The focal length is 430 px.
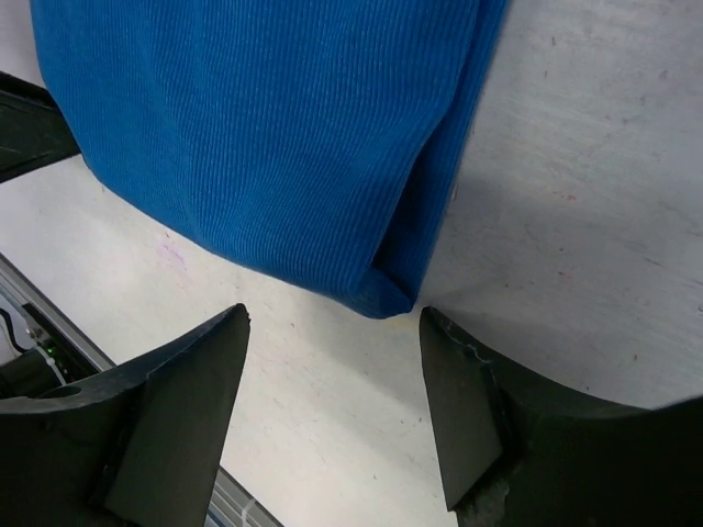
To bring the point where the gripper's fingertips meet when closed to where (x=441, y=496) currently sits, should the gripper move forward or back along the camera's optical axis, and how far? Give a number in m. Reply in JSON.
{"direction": "forward", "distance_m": 0.037}

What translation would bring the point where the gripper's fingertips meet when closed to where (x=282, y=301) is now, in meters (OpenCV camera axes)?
(-0.026, -0.002, 0.050)

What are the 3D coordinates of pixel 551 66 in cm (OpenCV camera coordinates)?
(4.6, -4.7, 9.7)

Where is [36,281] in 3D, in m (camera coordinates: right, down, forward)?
(-0.348, 0.013, 0.469)

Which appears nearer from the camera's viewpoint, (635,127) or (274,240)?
(635,127)

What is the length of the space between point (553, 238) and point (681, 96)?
4.1cm

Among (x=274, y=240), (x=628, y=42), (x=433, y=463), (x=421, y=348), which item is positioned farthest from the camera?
(x=433, y=463)

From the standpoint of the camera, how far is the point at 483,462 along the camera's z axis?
7.9 cm

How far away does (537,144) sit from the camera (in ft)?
0.348

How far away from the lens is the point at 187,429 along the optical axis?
9.4 centimetres

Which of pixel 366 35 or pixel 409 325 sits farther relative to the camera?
pixel 409 325

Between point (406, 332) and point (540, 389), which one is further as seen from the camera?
point (406, 332)

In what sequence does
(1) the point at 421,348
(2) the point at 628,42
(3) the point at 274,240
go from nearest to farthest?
(2) the point at 628,42, (3) the point at 274,240, (1) the point at 421,348

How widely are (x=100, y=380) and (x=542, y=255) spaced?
11.0 cm

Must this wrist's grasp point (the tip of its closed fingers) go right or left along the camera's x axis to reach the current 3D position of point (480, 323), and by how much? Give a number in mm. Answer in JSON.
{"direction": "right", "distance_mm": 48}

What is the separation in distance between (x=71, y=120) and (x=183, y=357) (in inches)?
5.37

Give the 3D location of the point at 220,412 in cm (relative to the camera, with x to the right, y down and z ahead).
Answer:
(-3.6, 3.9, 11.7)

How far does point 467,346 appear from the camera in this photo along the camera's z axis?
0.105m

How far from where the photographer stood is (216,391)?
0.374 ft

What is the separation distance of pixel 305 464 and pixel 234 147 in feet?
0.638

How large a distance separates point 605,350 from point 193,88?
0.144 m

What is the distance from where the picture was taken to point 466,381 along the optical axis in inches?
3.57

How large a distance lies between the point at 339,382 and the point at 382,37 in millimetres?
145

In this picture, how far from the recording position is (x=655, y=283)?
0.103 meters

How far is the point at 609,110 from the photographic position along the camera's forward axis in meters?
0.094

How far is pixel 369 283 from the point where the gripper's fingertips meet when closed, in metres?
0.031

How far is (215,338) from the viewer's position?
113 mm
